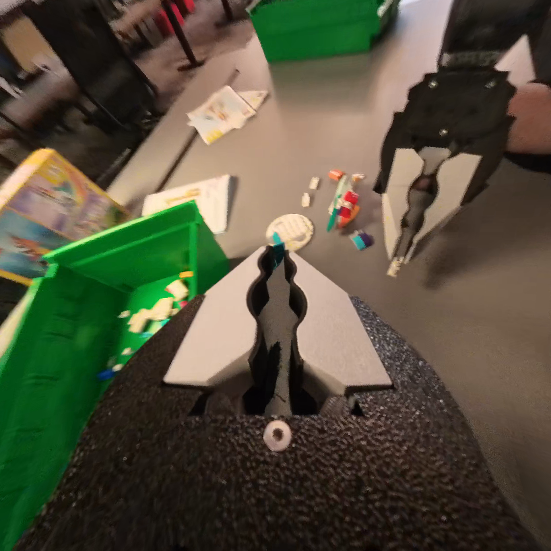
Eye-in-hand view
<question>What is the distance between the camera and point (236, 21)?</question>
<answer>Approx. 339.7cm.</answer>
<question>Is point (520, 431) nearer to the camera than point (164, 393), or the other way round?</question>
<answer>Point (164, 393).</answer>
<question>How much deeper does point (235, 62) sit in the image than point (257, 161)?</question>
<answer>Approx. 24.8cm.</answer>
